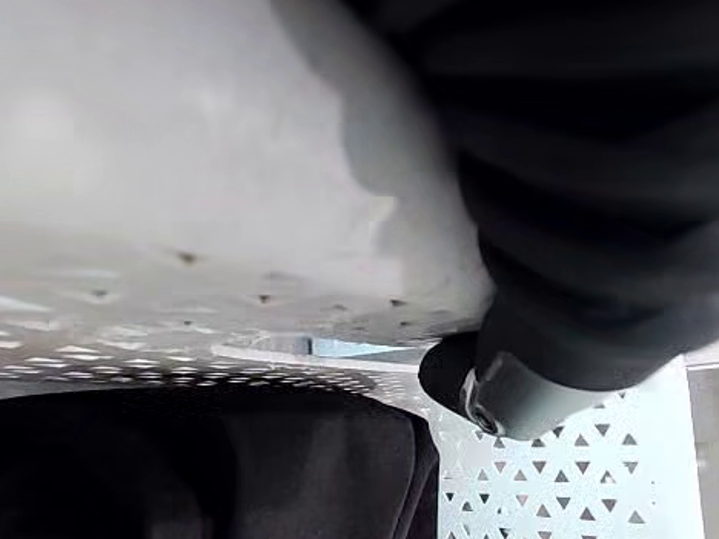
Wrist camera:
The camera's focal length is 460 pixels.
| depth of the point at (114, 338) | 3 in |
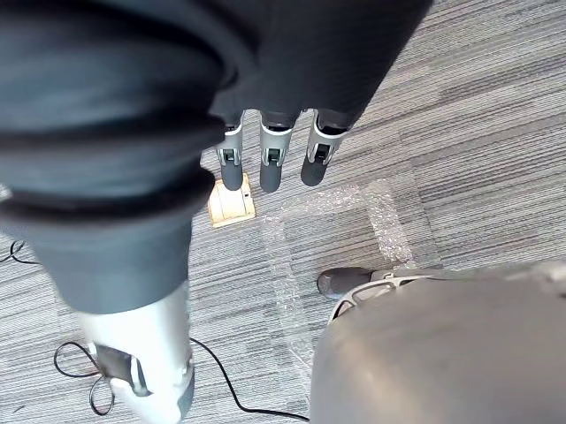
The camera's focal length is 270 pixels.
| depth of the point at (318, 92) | 3 in |
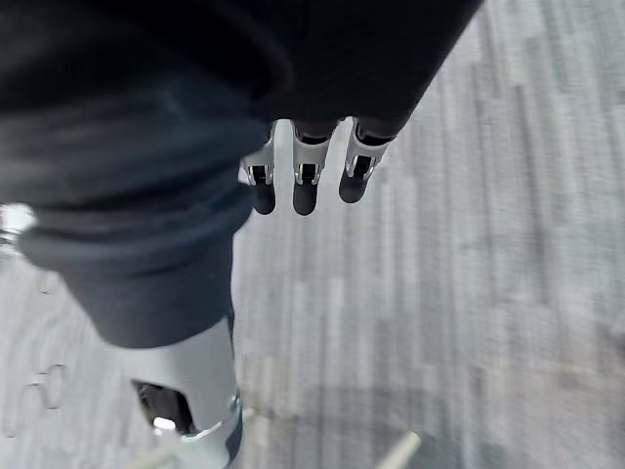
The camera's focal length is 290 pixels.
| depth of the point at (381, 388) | 23 in |
